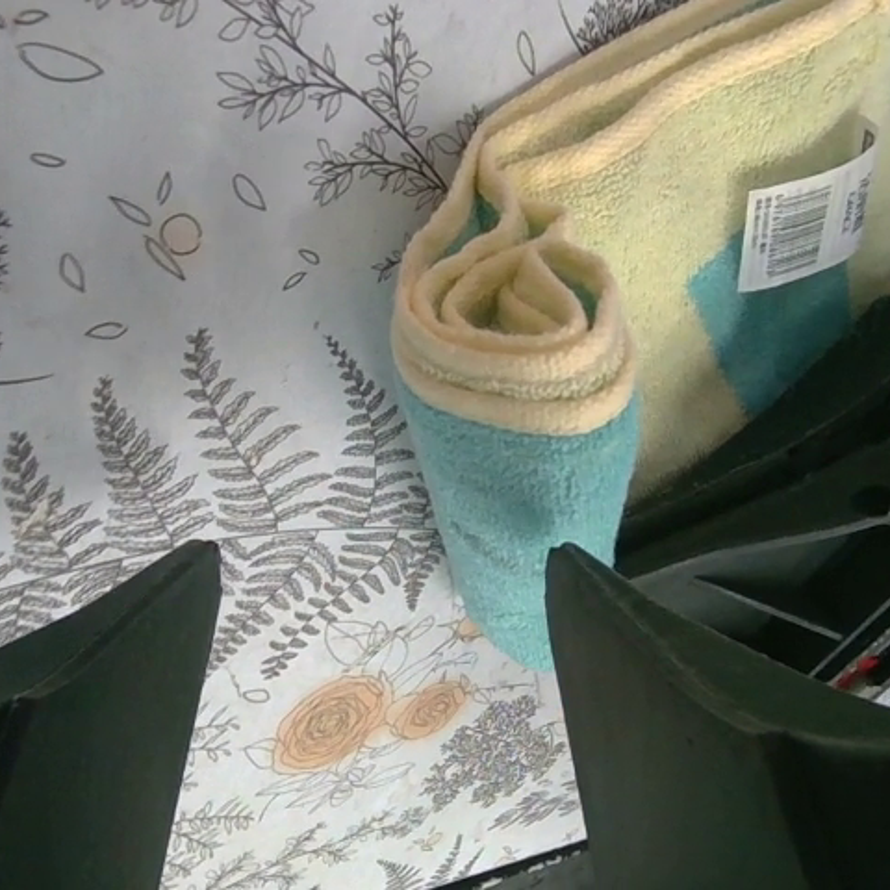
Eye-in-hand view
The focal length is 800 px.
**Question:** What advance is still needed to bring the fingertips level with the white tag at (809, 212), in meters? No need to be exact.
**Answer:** approximately 0.09 m

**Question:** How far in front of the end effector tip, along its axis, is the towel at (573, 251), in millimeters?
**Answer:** approximately 36 mm

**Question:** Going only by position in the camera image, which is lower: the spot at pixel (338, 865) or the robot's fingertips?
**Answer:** the spot at pixel (338, 865)

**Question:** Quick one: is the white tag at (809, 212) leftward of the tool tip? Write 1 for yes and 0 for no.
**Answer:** 0

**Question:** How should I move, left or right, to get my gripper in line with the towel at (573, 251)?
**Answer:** right

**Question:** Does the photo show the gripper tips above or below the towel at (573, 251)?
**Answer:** below

